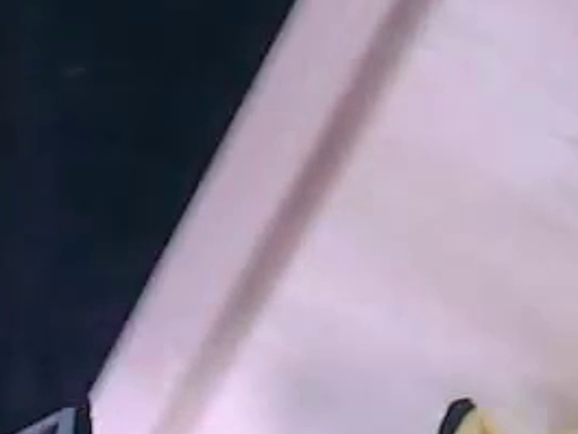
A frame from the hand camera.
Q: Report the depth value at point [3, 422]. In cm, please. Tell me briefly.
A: Roughly 15.4 centimeters from the viewpoint.
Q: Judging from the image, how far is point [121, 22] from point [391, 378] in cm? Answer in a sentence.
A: My estimate is 6.5 centimeters.
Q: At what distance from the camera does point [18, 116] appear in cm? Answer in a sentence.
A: The depth is 15.2 centimeters.
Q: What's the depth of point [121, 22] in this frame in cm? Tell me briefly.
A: Around 14.8 centimeters.
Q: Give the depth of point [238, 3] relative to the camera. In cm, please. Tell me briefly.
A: Close to 14.5 centimeters.
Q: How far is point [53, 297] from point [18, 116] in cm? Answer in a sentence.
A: That's roughly 2.9 centimeters.
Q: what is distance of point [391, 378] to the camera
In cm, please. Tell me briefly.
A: Maybe 14.2 centimeters.
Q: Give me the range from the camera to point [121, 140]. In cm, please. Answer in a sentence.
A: I'd say 14.9 centimeters.
